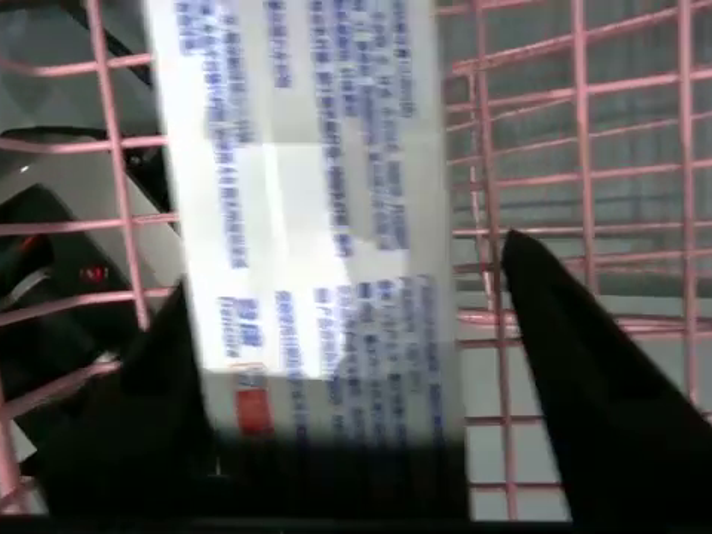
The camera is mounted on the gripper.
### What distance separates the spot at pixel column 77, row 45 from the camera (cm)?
Close to 77.3 centimetres.

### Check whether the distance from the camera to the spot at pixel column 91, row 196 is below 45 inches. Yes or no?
Yes.

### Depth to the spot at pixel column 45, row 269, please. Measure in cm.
64.1 centimetres, roughly.

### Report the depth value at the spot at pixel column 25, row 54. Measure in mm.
Maybe 788 millimetres.

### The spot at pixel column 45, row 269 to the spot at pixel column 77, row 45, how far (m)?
Close to 0.393 metres.

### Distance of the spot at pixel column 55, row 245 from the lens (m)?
Close to 0.609 metres.

